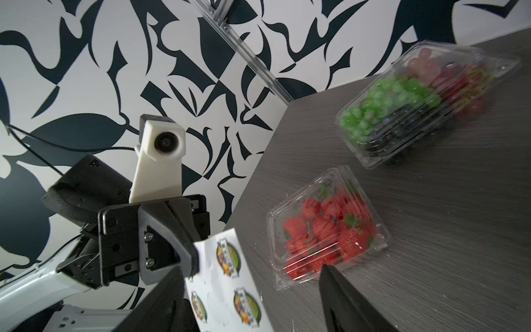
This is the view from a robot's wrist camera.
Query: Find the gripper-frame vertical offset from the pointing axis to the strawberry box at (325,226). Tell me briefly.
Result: It's 143 mm down.
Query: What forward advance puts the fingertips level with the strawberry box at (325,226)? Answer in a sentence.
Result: Projected onto the approach axis, the distance from the fingertips to the strawberry box at (325,226) comes to 186 mm.
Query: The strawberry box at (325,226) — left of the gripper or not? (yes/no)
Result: no
